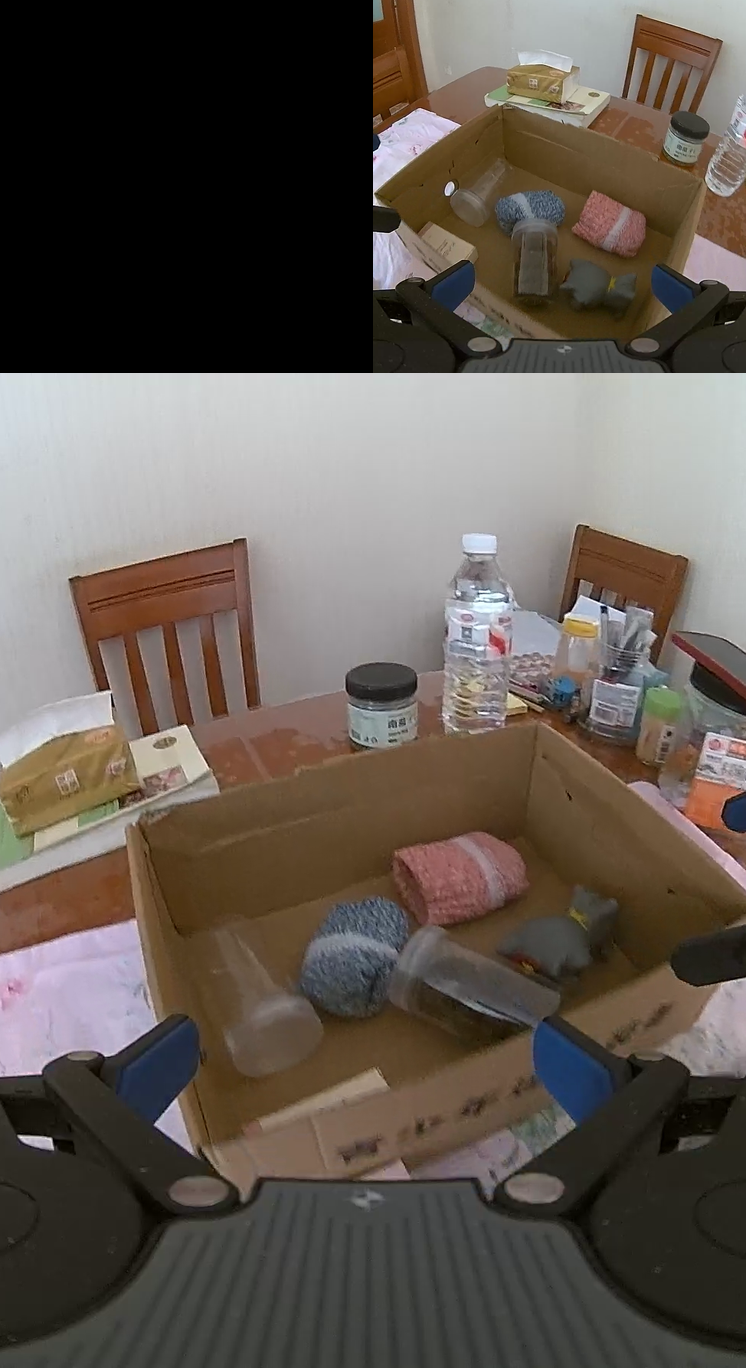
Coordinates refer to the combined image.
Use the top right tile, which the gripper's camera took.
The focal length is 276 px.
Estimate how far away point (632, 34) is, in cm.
105.7
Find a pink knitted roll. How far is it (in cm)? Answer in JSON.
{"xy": [611, 225], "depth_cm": 31.7}
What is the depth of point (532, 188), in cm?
39.8
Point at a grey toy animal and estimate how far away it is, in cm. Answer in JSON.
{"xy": [598, 289], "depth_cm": 25.6}
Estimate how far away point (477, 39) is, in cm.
149.0
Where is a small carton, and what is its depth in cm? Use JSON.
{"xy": [446, 243], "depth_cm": 29.5}
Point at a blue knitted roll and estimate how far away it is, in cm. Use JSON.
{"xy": [531, 206], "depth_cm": 32.3}
